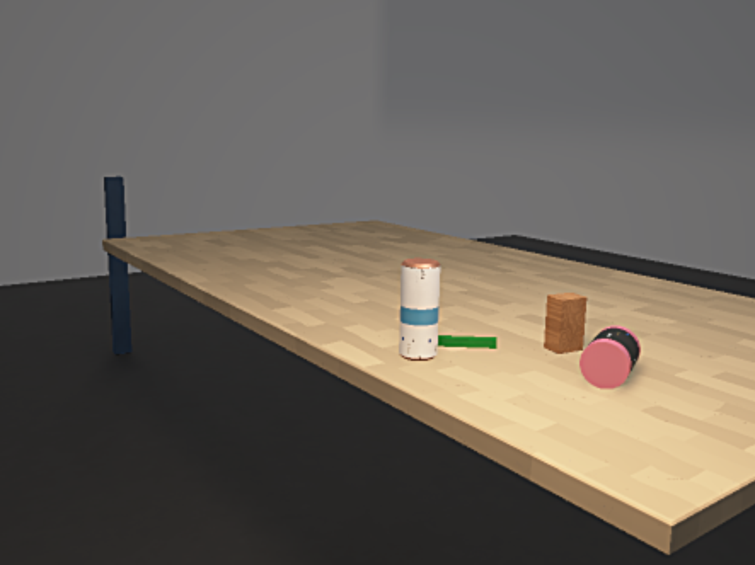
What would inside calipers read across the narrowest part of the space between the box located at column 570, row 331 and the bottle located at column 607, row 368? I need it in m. 0.049 meters
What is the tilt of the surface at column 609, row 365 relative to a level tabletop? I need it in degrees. 90°
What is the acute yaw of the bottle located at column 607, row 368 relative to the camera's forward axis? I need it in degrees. 29°
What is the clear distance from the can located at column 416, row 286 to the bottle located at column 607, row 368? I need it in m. 0.196 meters
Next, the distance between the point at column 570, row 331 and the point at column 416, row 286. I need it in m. 0.240 meters
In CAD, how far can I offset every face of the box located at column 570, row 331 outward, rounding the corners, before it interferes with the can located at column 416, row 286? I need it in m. 0.164 meters
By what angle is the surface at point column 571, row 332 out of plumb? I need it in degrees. 0°
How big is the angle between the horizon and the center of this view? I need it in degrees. 12°
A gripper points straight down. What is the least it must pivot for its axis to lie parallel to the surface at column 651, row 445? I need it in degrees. 90°
